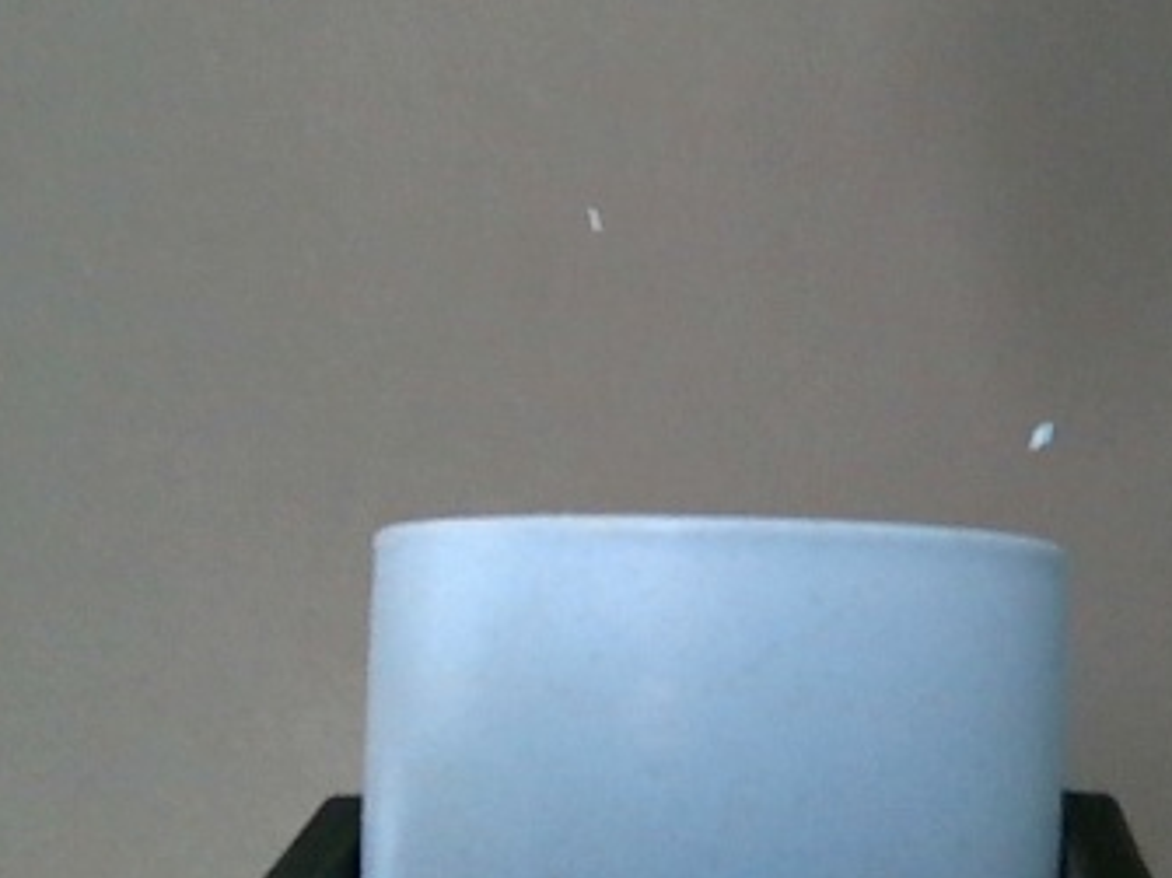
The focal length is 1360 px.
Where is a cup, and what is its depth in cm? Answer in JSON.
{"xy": [715, 785], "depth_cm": 11.8}
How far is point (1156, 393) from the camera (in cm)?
41.9
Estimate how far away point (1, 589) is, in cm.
41.6
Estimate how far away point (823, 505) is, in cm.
42.0
